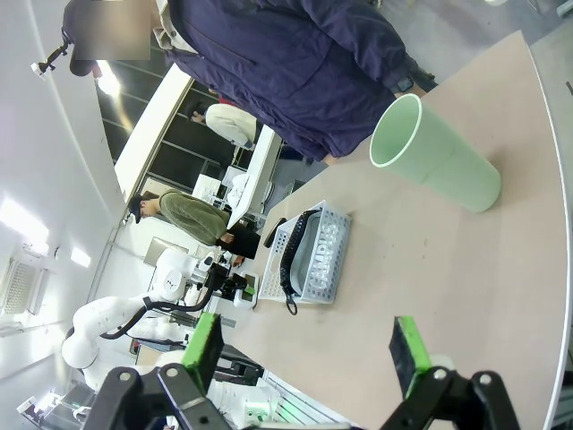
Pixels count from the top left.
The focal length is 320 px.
1. Does the spot at pixel (415, 342) sit beyond the 0.5 ft mark from the camera?
nope
2. Please report the distance between the lens and the spot at pixel (149, 174). In feet, please. A rough figure will do. Tell me briefly.
Approximately 19 ft.
3. Estimate the camera's range to the spot at pixel (107, 245). In feet, please. A rough figure will do. Answer in a sentence.
The camera is 18 ft from the spot at pixel (107, 245).
4. Which is farther from the spot the photo was taken from, the spot at pixel (79, 99) or the spot at pixel (510, 100)? Answer in a sentence.
The spot at pixel (79, 99) sits farther back.
